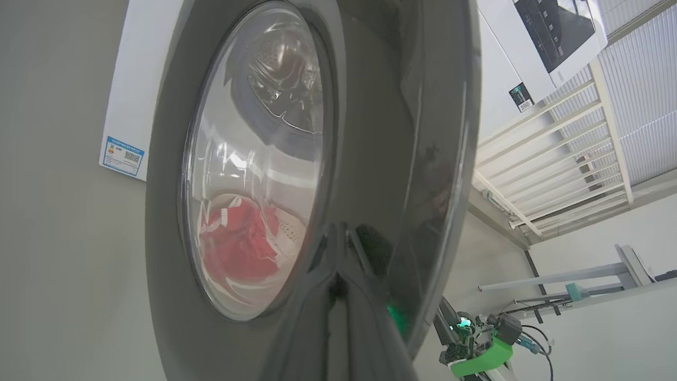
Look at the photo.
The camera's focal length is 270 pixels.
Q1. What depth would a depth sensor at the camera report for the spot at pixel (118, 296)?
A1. around 512 mm

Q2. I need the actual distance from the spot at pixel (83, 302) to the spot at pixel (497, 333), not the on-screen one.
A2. around 777 mm

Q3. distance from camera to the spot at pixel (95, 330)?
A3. around 457 mm

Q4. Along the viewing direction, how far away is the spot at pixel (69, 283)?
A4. around 463 mm

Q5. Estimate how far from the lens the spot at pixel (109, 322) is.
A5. around 478 mm

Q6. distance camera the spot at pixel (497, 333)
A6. around 451 mm

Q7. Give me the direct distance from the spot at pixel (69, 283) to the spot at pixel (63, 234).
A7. around 100 mm

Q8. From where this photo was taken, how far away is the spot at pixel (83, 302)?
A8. around 464 mm

